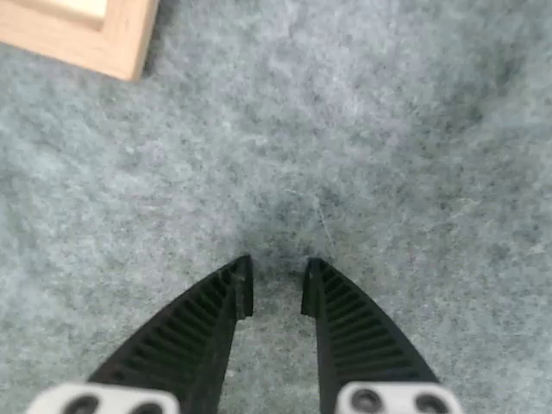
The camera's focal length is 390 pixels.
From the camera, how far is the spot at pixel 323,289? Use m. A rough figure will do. About 0.11 metres
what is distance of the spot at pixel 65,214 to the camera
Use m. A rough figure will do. About 0.11 metres
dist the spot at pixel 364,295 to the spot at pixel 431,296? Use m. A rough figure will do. About 0.03 metres
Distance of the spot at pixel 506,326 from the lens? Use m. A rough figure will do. About 0.13 metres
